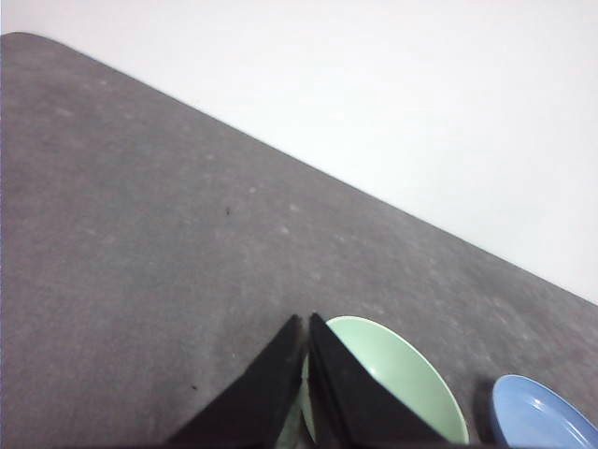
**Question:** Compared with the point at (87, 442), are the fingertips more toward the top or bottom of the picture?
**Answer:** top

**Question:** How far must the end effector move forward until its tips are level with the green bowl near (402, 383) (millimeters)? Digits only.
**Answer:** 189

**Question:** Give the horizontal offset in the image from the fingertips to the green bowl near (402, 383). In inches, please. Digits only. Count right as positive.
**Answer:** 3.2

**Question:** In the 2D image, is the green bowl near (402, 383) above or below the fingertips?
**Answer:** below

